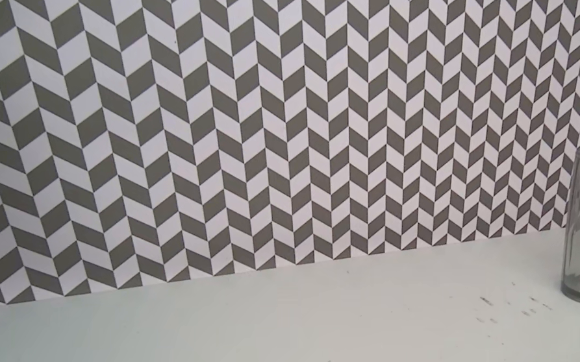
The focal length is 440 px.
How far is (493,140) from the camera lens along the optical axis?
0.578 m

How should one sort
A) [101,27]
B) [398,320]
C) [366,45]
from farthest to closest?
[366,45]
[101,27]
[398,320]

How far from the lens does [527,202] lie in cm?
60.8

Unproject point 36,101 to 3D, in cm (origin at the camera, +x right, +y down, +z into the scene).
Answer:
(-21.8, -5.6, 46.9)

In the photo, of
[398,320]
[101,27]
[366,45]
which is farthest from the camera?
[366,45]

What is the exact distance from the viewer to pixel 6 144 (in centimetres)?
46.9

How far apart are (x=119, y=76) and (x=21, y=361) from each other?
252 millimetres

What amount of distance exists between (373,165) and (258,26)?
0.615ft

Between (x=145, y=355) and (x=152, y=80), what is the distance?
248 millimetres

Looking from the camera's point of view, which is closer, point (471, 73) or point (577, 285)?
point (577, 285)

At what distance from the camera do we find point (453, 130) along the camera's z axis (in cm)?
56.2

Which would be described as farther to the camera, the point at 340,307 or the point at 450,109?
the point at 450,109

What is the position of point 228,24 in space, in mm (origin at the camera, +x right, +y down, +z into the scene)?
(-52, -135, 490)

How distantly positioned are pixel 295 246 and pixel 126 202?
0.186m

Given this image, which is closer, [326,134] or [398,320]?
[398,320]

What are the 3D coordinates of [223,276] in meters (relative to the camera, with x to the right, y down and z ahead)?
(-0.070, 0.103, 0.498)

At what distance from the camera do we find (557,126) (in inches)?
23.45

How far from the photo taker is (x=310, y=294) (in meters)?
0.451

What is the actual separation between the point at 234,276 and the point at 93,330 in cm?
14.2

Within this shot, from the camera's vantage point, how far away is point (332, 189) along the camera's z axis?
0.542 m

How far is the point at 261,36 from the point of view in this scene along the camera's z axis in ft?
1.635

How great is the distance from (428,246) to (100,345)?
0.384m

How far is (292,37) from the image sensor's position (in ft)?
1.657
